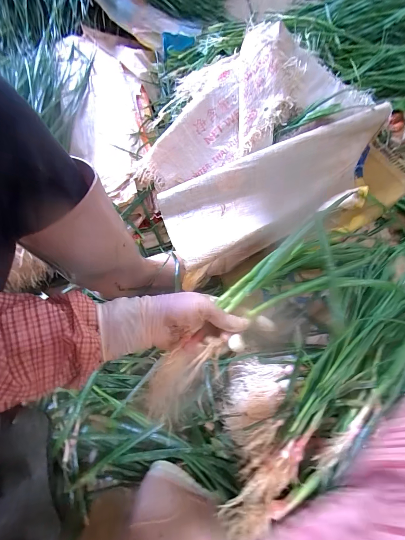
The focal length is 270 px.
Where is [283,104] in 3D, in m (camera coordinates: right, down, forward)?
(0.172, -0.350, 0.565)

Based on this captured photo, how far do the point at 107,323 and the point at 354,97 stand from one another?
30.82 inches

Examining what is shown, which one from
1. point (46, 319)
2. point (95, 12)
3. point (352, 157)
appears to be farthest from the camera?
point (95, 12)

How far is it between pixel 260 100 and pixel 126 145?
31.2 centimetres

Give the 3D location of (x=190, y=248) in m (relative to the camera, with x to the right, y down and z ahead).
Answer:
(-0.025, -0.045, 0.568)

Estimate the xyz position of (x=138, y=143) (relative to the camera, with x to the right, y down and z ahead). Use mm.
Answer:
(-146, -286, 604)

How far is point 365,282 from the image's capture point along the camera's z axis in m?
0.409

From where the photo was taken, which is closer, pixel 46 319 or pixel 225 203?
pixel 46 319

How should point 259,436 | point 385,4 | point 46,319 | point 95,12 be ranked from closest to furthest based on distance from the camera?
point 46,319, point 259,436, point 95,12, point 385,4

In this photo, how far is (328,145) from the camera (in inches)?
23.04

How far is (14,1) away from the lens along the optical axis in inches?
28.65

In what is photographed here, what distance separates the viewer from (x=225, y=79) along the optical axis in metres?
0.574

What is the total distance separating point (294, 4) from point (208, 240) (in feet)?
3.712

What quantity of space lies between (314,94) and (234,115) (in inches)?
8.21

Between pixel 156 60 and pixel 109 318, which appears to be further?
pixel 156 60

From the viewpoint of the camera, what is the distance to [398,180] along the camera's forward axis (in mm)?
629

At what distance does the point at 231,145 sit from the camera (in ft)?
1.947

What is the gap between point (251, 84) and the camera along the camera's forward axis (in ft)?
1.856

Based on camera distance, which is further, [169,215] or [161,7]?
[161,7]

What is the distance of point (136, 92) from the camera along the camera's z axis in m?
0.699

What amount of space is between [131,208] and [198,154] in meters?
0.192

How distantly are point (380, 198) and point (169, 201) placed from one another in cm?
49.2

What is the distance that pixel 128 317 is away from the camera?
299 millimetres
